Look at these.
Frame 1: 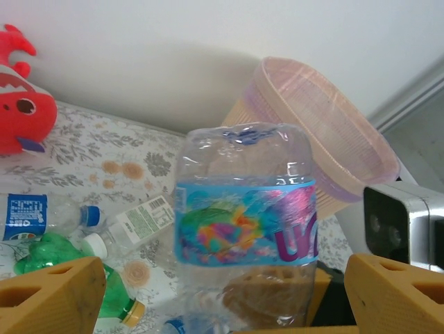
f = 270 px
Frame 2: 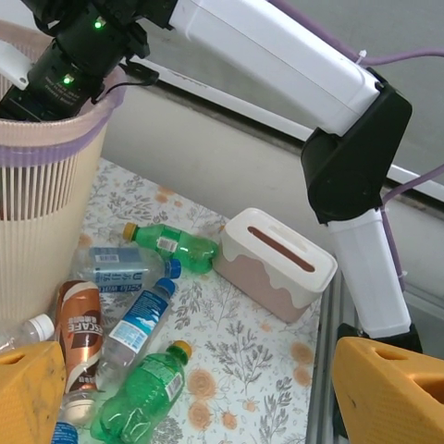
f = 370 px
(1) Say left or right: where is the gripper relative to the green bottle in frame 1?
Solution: right
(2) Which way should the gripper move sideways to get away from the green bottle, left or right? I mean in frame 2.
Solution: right
